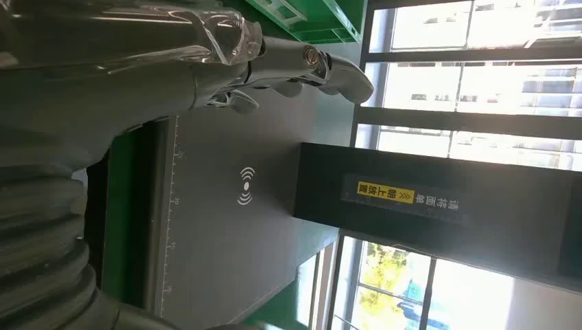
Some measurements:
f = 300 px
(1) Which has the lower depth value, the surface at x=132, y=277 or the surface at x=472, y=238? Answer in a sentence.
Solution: Measured from the camera, the closer of the surface at x=132, y=277 and the surface at x=472, y=238 is the surface at x=132, y=277.
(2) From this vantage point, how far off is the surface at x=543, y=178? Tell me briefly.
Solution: The scene depth at the surface at x=543, y=178 is 36.6 cm.
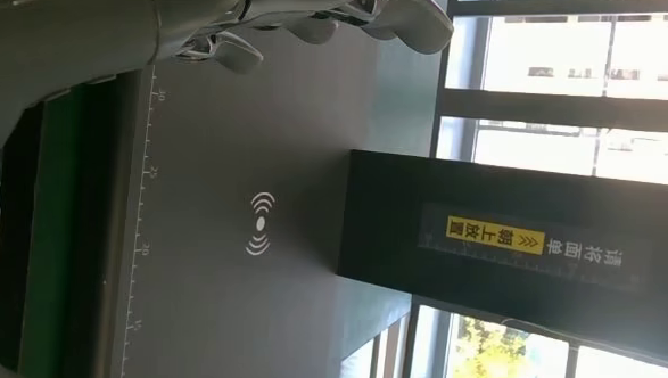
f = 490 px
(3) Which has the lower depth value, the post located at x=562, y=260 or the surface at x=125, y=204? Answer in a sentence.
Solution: Measured from the camera, the closer of the post located at x=562, y=260 and the surface at x=125, y=204 is the surface at x=125, y=204.
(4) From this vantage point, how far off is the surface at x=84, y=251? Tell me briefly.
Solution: The scene depth at the surface at x=84, y=251 is 26.7 cm.
